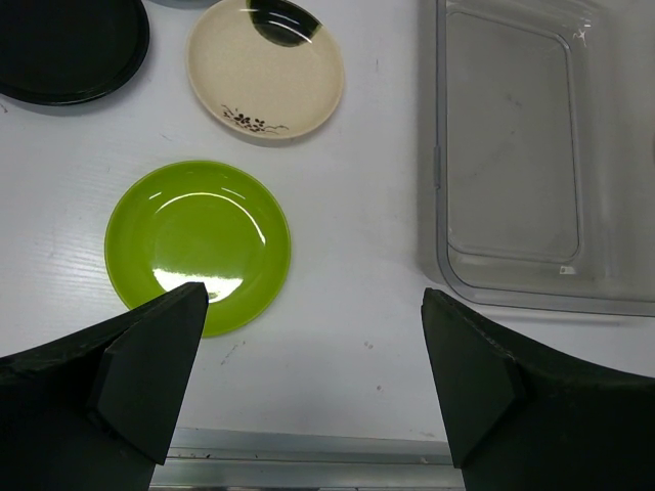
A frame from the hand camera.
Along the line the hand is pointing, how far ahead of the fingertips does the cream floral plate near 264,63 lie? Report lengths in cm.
30.8
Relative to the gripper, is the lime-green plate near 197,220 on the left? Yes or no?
Yes
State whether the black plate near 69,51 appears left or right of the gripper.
left
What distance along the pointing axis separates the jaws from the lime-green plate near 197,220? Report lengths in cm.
16.1
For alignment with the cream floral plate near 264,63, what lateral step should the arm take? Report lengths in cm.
left: 5.8
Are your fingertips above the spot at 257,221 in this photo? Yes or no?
No
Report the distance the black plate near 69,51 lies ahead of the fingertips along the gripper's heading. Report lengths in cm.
26.7
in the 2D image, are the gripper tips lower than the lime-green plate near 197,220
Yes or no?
Yes
